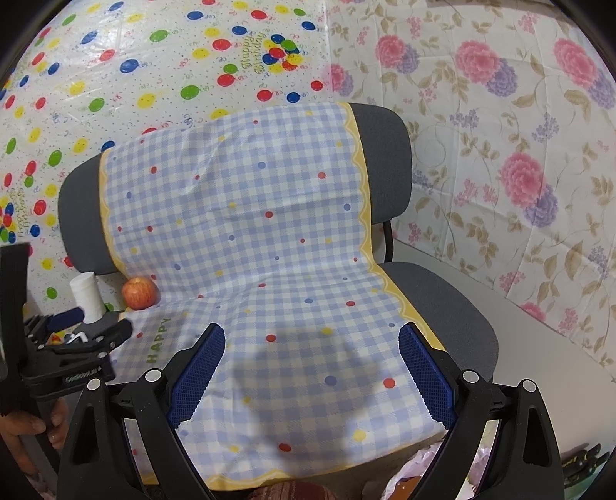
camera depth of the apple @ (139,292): 40 centimetres.
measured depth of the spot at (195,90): 45 centimetres.
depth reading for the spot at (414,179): 56 centimetres.
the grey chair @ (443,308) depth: 35 centimetres.
